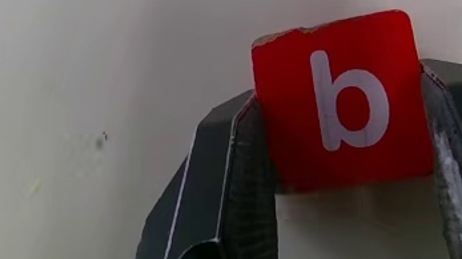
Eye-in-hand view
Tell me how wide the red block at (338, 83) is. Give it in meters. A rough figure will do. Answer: Around 0.03m across.
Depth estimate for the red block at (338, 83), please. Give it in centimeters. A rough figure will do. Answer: Close to 10cm.
